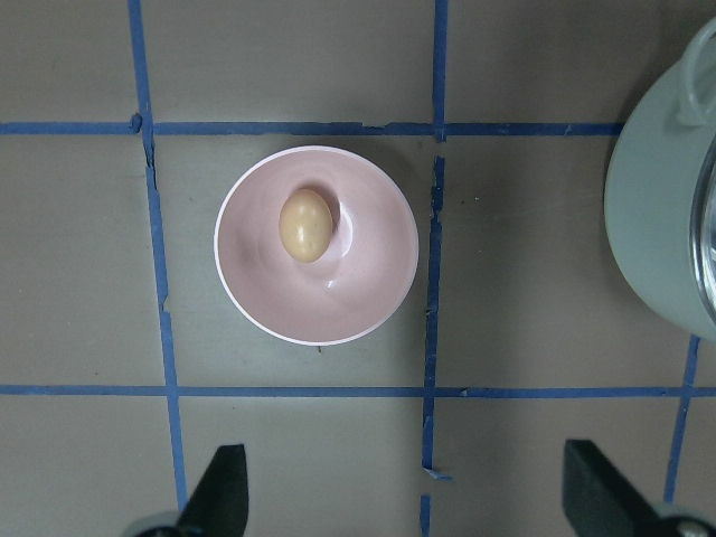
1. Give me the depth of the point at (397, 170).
43.1 cm.
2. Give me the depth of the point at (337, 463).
50.4 cm.
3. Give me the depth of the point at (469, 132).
42.3 cm.
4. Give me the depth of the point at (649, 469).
50.5 cm.
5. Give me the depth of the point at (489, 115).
41.9 cm.
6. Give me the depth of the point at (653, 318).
46.3 cm.
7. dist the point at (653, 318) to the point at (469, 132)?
23.6 cm.
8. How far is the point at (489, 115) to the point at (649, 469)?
37.5 cm.
